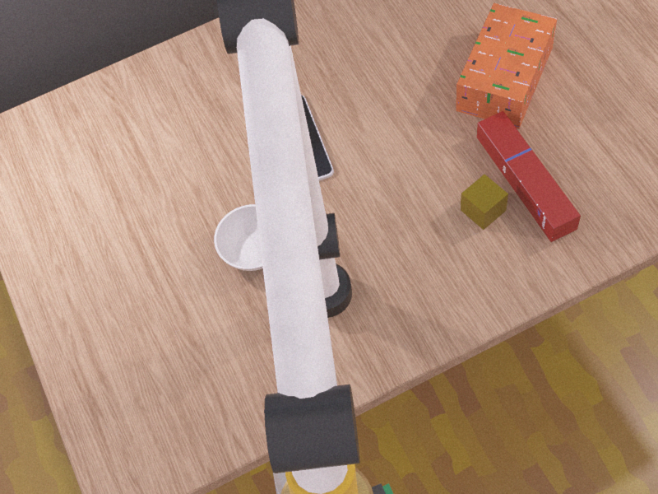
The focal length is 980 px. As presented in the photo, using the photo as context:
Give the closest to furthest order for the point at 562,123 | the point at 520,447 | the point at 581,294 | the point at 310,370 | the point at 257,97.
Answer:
the point at 310,370
the point at 257,97
the point at 581,294
the point at 562,123
the point at 520,447

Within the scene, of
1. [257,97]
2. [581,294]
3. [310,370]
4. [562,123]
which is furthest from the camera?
[562,123]

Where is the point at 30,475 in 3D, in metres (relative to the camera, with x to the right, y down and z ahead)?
(-0.604, 0.463, 1.992)

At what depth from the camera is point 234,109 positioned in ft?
5.04

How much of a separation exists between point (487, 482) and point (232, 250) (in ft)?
2.62

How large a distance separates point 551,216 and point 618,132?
20.4cm

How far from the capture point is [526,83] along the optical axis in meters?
1.42

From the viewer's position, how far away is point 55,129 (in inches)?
61.11

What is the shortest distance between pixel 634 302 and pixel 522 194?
2.533ft

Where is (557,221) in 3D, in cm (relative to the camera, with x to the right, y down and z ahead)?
(31.1, -3.4, 134.1)

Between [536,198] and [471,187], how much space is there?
91mm

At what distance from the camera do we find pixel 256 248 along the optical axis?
140.8cm

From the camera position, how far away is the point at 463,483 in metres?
1.90

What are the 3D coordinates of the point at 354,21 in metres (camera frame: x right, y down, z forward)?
(0.041, -0.366, 1.600)

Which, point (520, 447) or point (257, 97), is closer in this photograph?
point (257, 97)

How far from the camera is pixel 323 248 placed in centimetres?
120.0

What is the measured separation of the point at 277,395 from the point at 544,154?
0.86 metres

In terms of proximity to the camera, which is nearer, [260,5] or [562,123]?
[260,5]

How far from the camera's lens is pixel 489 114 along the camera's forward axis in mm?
1467

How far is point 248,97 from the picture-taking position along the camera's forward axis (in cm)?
78.2

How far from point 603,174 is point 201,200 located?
587 millimetres

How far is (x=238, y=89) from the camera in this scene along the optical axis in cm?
155.6
